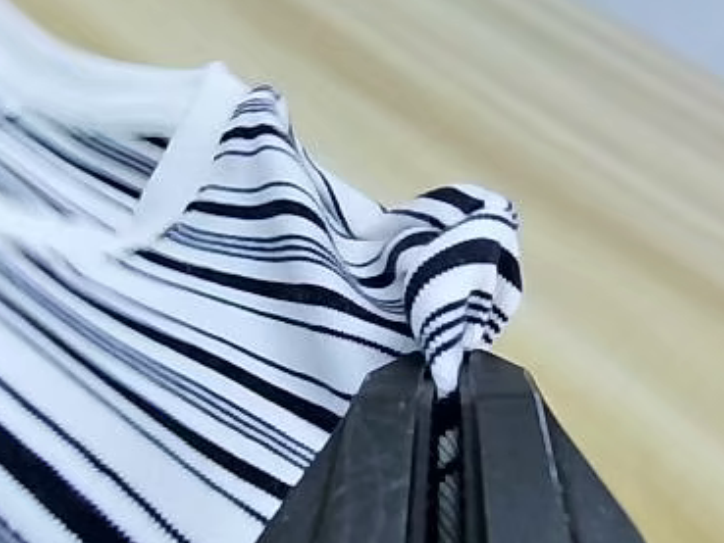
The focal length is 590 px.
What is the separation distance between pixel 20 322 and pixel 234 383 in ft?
0.16

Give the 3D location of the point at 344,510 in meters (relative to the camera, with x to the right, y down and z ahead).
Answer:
(-0.002, 0.025, 0.061)

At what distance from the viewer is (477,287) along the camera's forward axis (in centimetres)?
9.7

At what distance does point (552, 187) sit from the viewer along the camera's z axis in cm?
31.5

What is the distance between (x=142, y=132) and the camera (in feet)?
0.70

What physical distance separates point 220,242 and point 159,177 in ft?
0.13

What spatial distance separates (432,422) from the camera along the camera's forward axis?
7.6 centimetres

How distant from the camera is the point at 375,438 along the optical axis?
0.07m

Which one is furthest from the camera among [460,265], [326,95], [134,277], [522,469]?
[326,95]

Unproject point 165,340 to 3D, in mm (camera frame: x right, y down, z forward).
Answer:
(-43, 16, 141)

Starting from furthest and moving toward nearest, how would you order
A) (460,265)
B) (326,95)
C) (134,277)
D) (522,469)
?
1. (326,95)
2. (134,277)
3. (460,265)
4. (522,469)

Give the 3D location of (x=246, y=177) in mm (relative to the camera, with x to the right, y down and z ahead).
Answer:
(-33, -27, 185)

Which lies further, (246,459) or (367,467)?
(246,459)

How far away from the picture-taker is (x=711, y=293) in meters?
0.27

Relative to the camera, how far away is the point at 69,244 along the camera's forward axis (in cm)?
16.9

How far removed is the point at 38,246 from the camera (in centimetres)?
16.6

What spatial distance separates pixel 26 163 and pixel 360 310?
0.387 feet

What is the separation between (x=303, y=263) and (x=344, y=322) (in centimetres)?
2.4

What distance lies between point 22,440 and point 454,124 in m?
0.27

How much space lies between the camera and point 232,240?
0.17 metres

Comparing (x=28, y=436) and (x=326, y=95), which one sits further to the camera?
(x=326, y=95)

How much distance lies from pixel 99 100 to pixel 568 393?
0.19 meters

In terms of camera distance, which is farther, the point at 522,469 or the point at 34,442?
the point at 34,442
